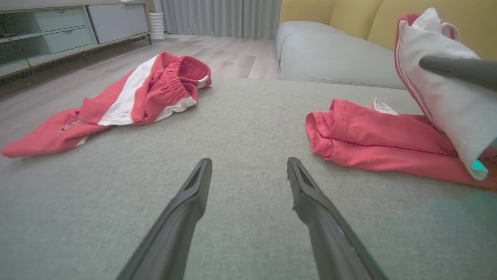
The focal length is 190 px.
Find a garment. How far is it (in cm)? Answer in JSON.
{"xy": [154, 92], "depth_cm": 24.2}
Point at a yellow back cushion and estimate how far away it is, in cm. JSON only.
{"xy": [354, 12], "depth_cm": 159.5}
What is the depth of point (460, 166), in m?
0.175
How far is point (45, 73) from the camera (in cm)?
150.2
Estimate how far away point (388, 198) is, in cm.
17.0
